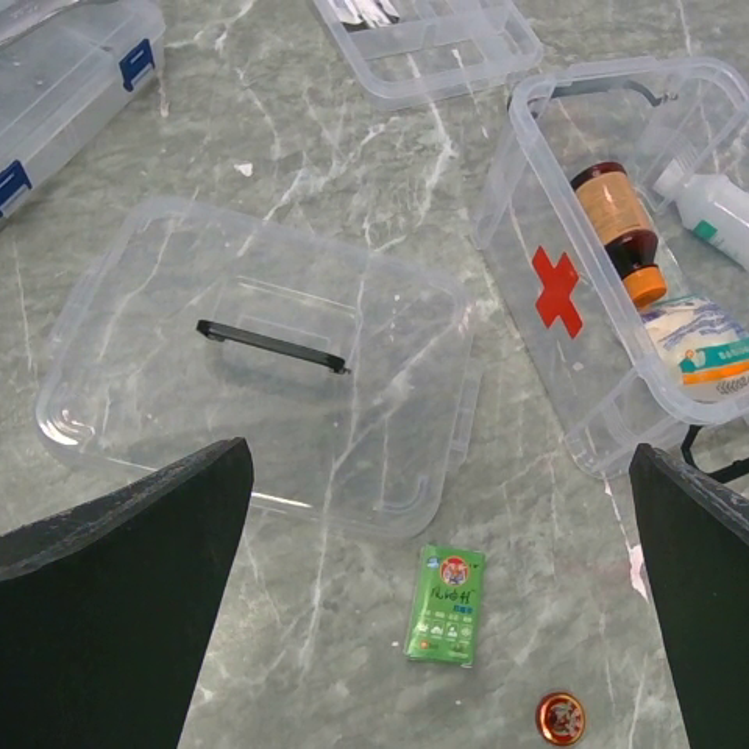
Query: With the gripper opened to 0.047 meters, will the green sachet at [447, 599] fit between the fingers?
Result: yes
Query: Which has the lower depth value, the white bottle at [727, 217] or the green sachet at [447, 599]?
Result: green sachet
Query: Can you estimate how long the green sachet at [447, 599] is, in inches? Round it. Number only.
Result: 2
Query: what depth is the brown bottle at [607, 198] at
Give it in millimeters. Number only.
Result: 460
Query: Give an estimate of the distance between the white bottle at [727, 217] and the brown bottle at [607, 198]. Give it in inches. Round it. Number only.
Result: 3
